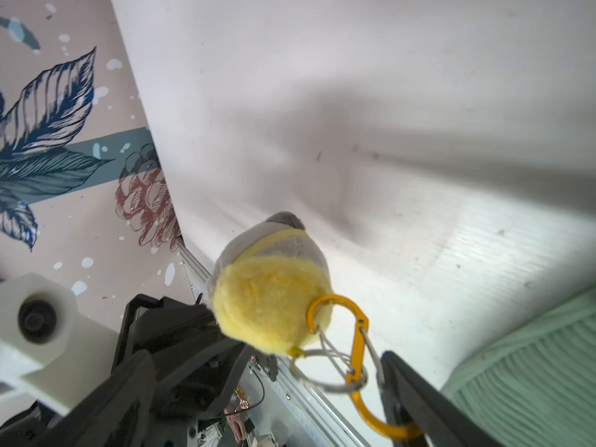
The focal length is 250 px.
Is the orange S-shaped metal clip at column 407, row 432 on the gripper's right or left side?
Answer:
Hmm, right.
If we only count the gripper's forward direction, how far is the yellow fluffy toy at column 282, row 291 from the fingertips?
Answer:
It's 1.2 cm.
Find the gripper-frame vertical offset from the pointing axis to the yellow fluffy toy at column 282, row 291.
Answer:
Move 2.3 cm up.
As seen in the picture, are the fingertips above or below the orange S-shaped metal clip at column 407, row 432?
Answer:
The fingertips appear above the orange S-shaped metal clip at column 407, row 432 in the picture.
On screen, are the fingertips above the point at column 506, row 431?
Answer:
Yes.
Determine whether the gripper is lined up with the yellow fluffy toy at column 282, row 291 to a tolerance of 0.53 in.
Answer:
No
